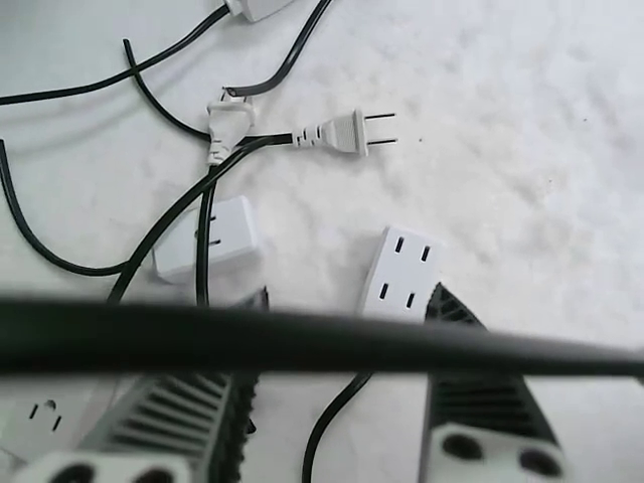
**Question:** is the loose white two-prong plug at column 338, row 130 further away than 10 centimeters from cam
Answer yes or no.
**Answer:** Yes

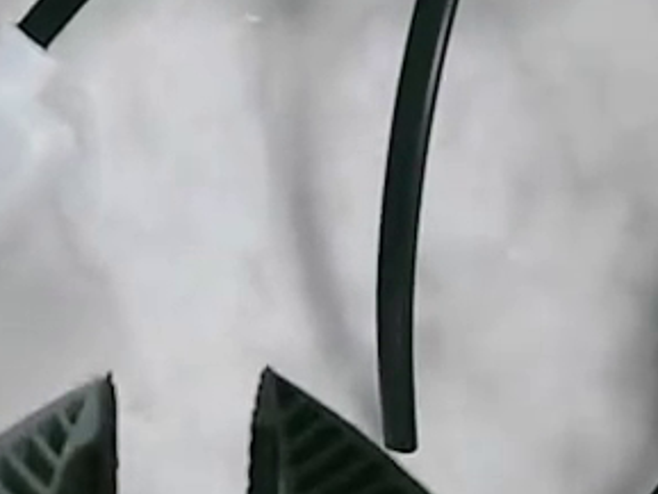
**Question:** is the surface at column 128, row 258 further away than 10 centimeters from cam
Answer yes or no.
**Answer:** Yes

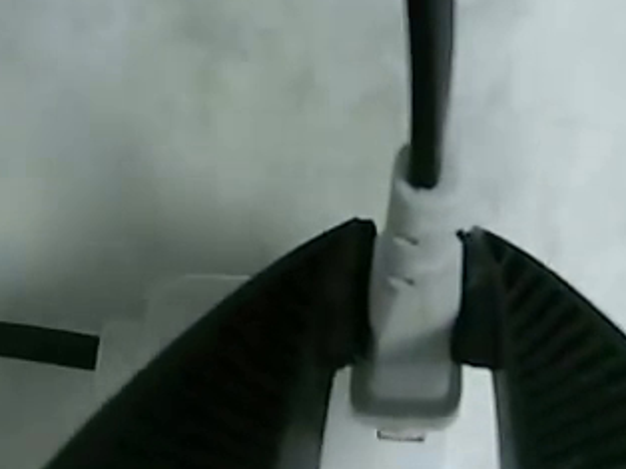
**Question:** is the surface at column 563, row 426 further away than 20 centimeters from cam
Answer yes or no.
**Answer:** No

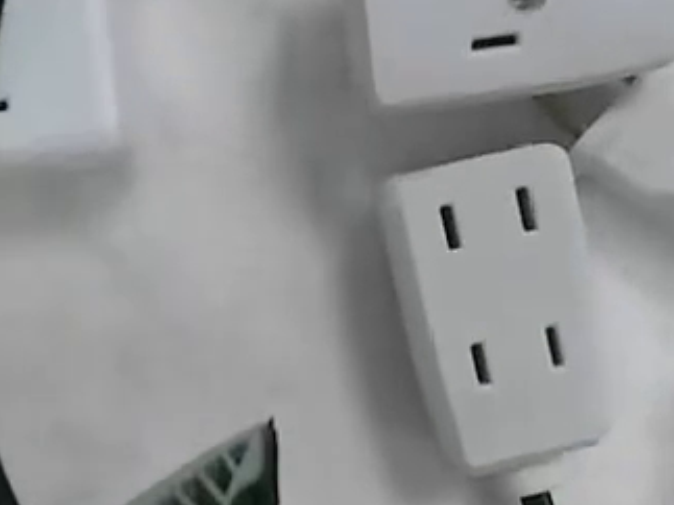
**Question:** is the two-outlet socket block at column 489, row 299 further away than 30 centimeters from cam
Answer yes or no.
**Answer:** No

